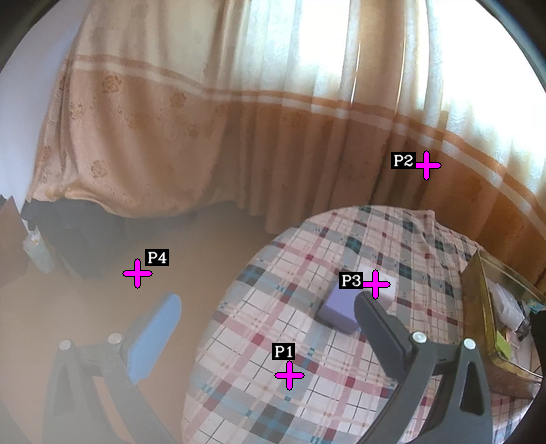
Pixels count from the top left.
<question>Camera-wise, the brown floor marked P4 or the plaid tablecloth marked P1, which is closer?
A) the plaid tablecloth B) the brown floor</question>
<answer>A</answer>
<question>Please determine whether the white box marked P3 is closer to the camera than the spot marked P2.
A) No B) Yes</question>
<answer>B</answer>
